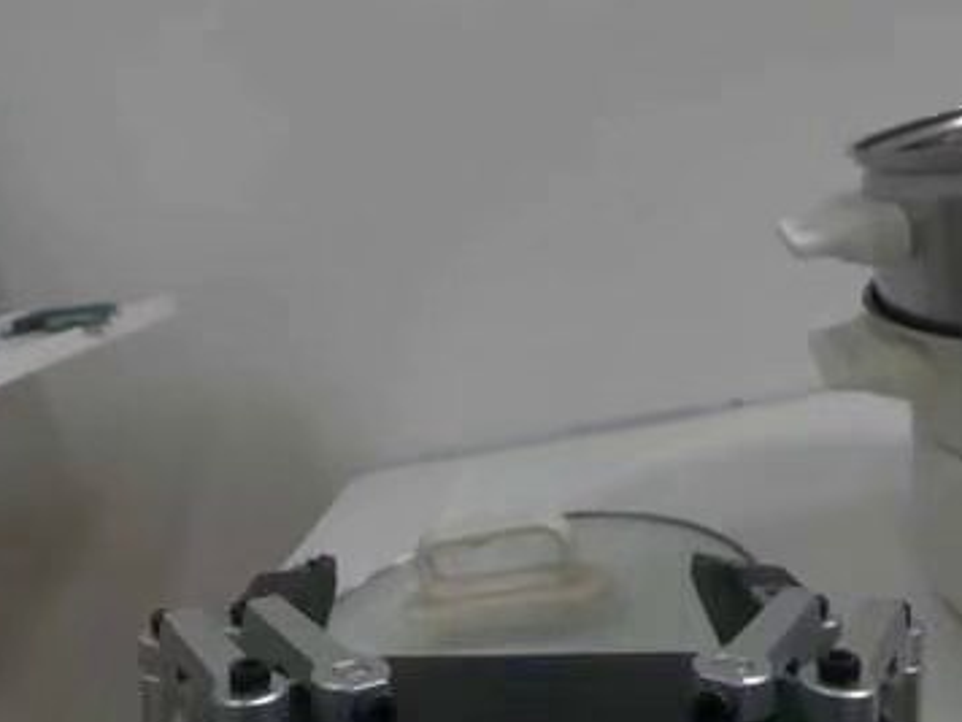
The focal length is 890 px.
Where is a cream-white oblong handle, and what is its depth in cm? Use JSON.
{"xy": [855, 228], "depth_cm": 36.9}
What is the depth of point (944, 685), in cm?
37.4
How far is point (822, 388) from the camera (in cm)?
76.0
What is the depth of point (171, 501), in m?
0.899
